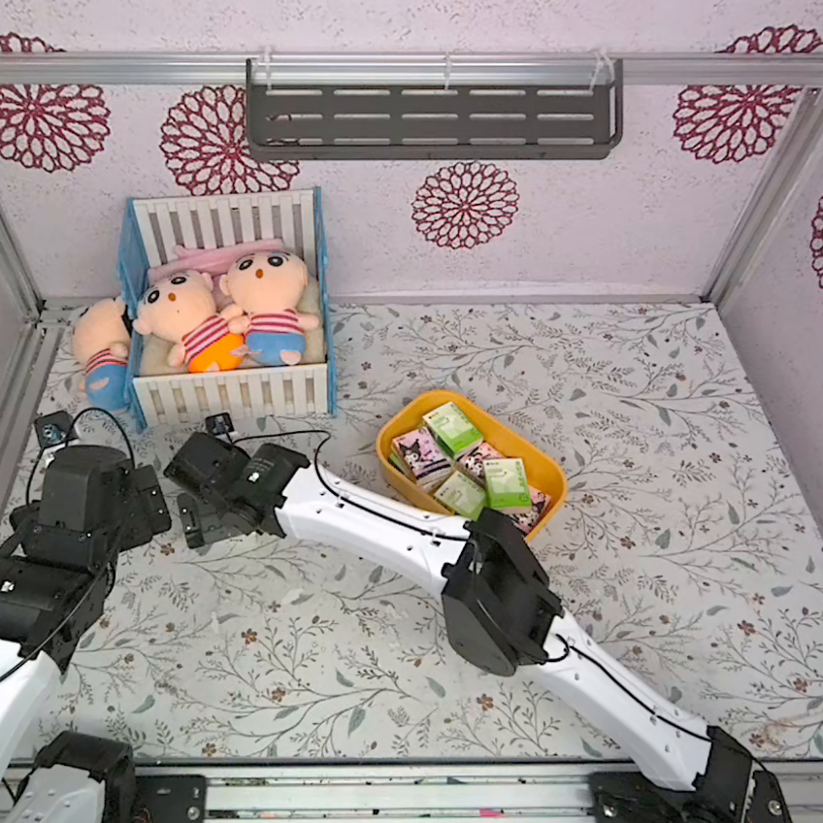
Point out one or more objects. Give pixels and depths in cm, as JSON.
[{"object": "plush doll orange shorts", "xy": [208, 335], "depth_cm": 104.7}, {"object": "aluminium base rail", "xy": [262, 815], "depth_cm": 77.0}, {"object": "pink pillow in crib", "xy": [213, 262], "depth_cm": 115.3}, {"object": "plush doll outside crib", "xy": [99, 338], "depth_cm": 108.3}, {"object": "plush doll blue shorts", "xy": [265, 291], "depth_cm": 105.0}, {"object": "blue white toy crib", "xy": [156, 222], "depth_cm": 111.3}]
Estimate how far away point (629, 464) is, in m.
1.037
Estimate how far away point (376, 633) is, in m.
0.882
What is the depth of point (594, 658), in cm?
64.4
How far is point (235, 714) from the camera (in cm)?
82.2
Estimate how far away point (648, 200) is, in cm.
114.9
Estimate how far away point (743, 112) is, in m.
1.034
